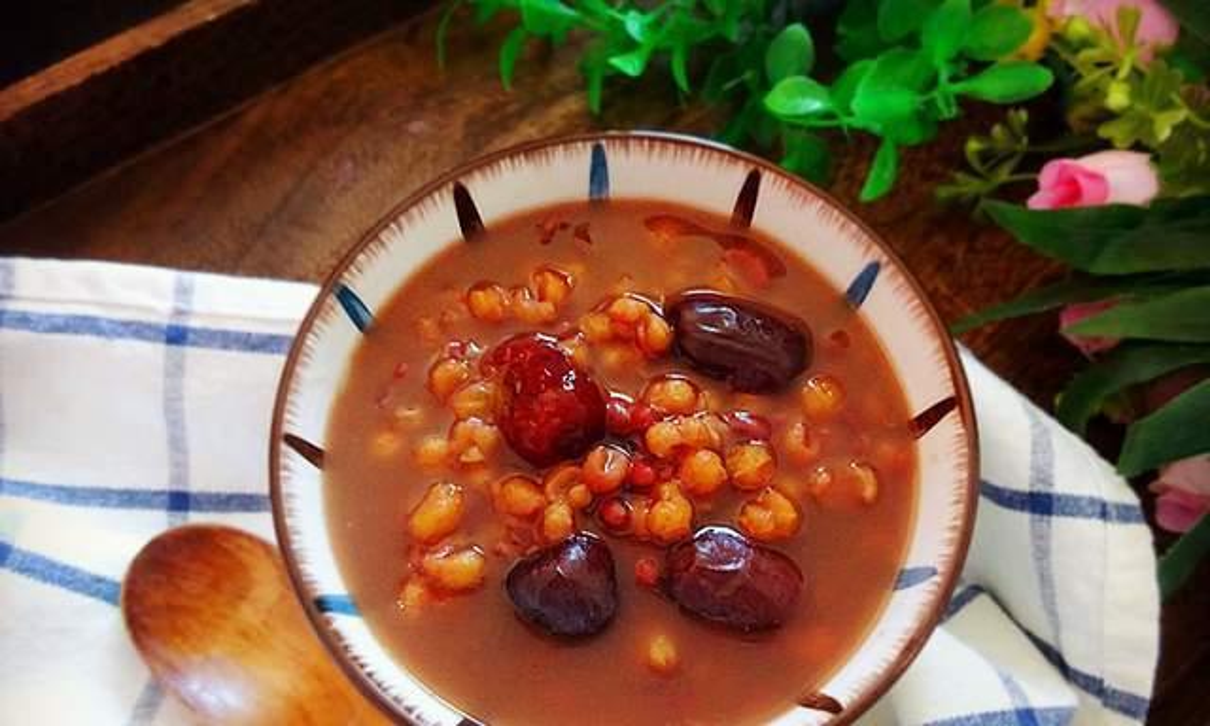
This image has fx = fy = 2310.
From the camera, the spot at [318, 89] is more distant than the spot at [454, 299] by 84 mm.
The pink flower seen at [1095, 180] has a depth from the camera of 516 mm.
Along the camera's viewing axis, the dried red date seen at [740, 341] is 451 mm out.
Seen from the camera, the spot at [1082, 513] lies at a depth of 492 mm.
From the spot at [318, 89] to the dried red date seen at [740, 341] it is 154 mm.
